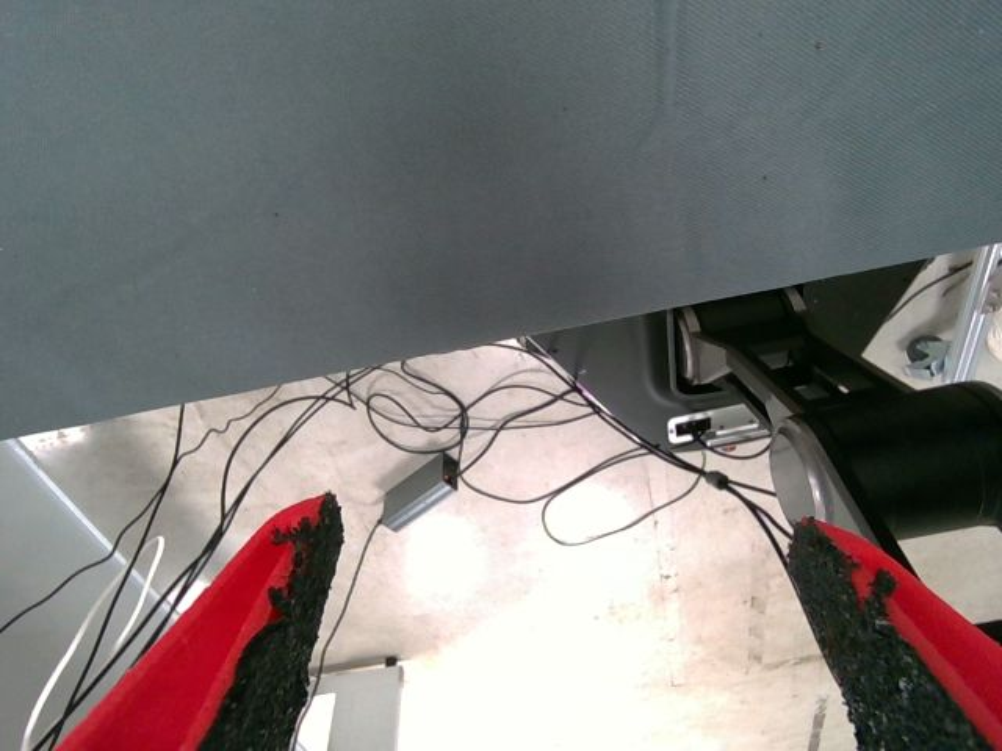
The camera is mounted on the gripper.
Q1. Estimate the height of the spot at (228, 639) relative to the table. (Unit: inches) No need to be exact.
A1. It's 6 inches up.

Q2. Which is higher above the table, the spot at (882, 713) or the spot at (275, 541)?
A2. The spot at (882, 713) is higher.

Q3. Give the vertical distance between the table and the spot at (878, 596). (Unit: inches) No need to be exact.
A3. Its height is 6 inches.

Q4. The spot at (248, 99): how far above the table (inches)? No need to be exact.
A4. Its height is 0 inches.

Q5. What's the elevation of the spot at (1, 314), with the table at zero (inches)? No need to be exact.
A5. Its height is 0 inches.

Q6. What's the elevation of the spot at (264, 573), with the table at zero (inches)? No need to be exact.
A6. Its height is 6 inches.

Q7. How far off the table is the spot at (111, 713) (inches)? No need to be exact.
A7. Its height is 6 inches.

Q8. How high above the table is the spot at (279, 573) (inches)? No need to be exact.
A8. It's 6 inches up.

